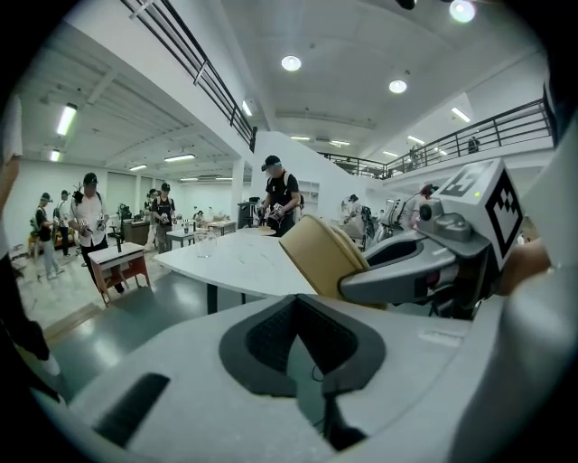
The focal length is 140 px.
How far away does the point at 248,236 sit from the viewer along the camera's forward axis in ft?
3.25

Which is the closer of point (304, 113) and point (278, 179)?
point (278, 179)

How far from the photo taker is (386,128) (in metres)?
4.94

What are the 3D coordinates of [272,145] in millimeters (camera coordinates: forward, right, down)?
(4147, -661, -2867)

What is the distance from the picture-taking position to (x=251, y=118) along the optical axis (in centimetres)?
513.9

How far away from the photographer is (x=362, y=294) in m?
0.11

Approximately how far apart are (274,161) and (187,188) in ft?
21.19

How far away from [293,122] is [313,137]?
1635 mm

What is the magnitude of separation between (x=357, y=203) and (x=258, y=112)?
5.43 m

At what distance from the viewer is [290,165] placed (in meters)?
4.19

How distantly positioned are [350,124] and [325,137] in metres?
1.77

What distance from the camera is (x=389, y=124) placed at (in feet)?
14.95

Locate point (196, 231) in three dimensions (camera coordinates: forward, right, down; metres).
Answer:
(2.146, -1.702, 0.017)

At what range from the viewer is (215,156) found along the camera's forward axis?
377.4 cm

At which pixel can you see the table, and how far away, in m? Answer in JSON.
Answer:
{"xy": [226, 262], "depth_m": 0.492}

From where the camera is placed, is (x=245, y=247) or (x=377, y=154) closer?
(x=245, y=247)

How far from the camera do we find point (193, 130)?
200.4 cm

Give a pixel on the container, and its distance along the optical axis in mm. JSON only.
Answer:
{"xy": [321, 258], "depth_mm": 131}

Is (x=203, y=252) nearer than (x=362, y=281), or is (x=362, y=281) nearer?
(x=362, y=281)
